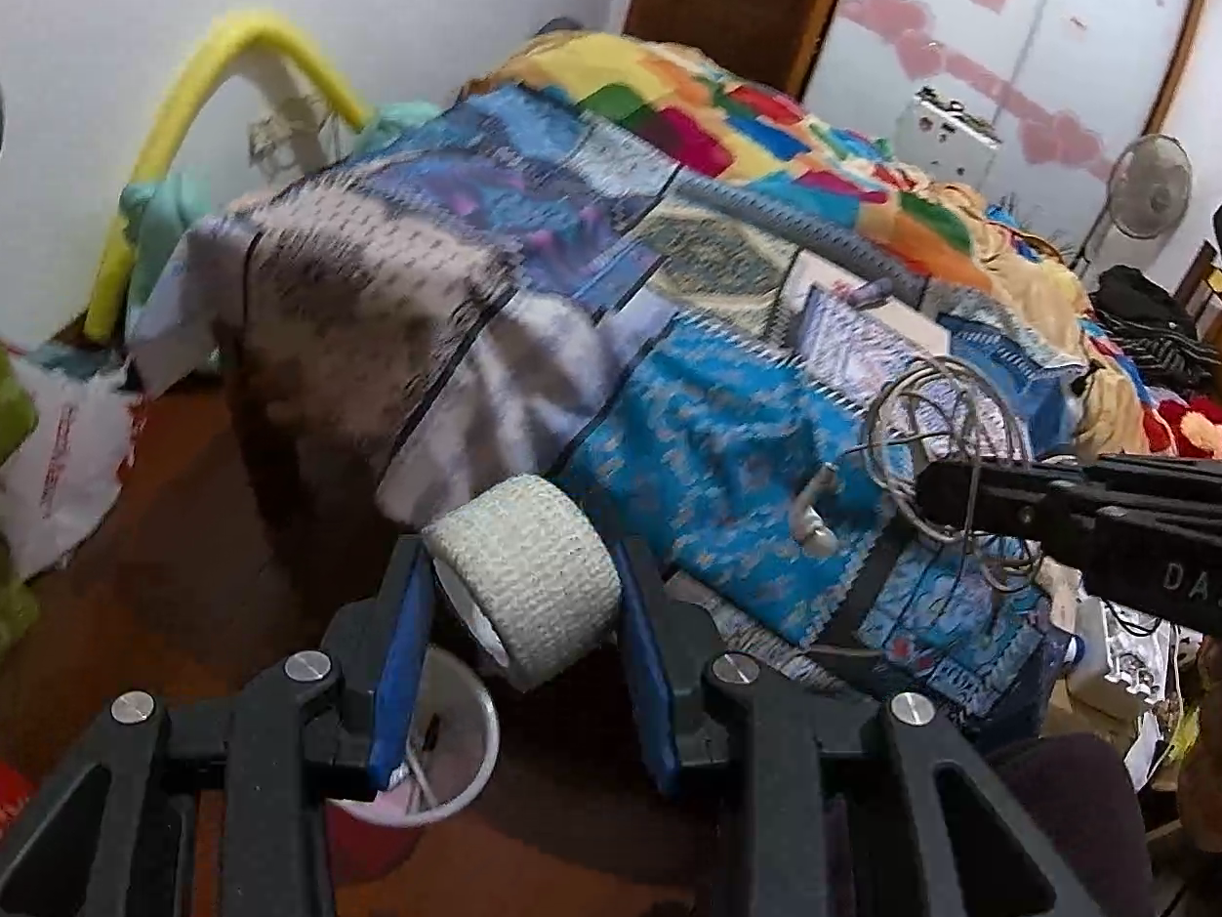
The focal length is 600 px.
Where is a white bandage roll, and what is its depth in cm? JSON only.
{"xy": [525, 569], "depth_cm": 9.5}
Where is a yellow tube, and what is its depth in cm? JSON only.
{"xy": [255, 27], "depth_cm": 89.1}
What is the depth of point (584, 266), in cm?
53.1
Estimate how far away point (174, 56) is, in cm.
80.2
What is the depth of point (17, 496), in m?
0.582
